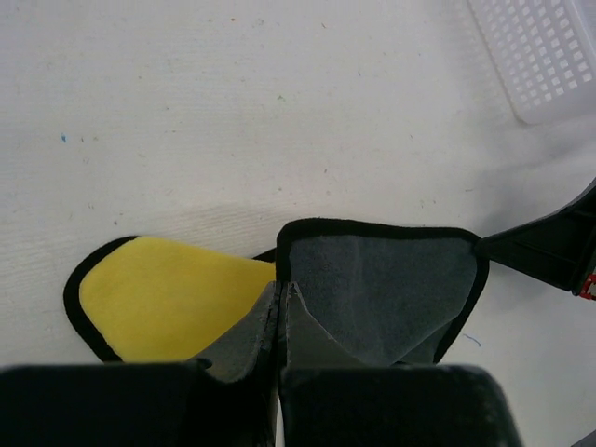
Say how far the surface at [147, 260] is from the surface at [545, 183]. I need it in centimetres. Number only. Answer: 42.2
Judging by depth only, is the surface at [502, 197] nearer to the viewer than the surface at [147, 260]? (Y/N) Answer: N
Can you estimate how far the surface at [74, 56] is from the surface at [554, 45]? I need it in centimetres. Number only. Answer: 40.1
